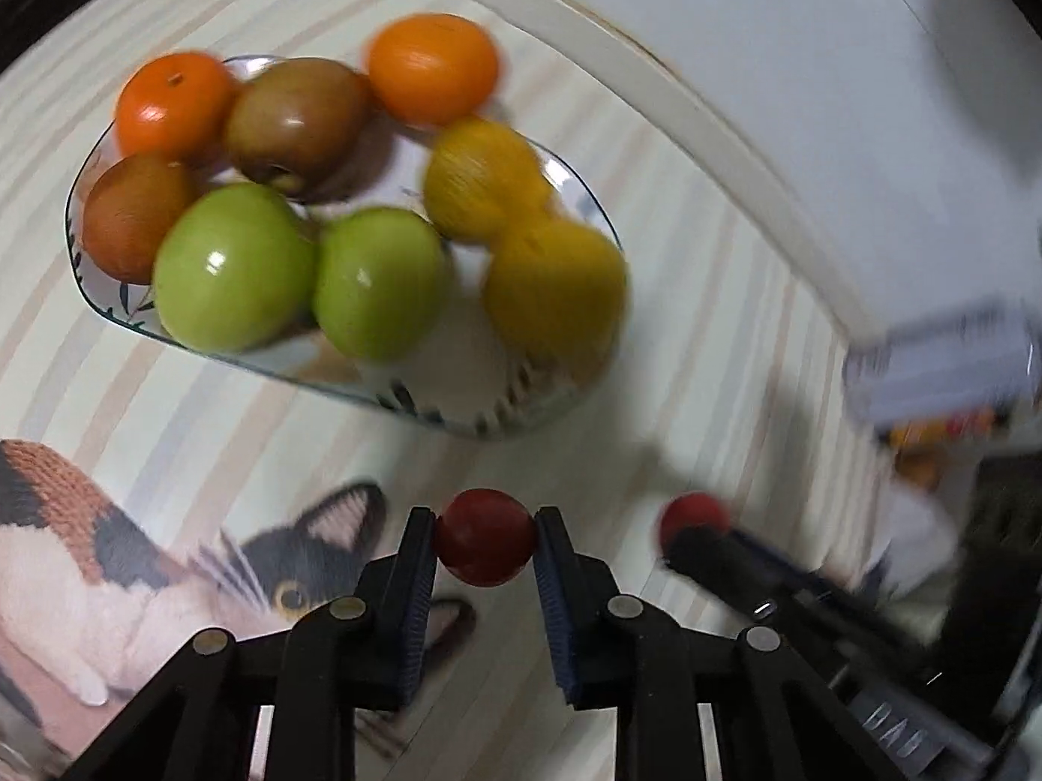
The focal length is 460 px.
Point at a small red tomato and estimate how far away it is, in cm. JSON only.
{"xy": [485, 547], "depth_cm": 11.2}
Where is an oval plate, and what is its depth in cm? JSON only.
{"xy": [478, 418], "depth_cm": 20.1}
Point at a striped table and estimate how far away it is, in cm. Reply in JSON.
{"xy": [665, 385], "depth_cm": 25.2}
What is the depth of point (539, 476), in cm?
21.7
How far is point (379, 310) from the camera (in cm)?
15.1
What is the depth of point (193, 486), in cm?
16.5
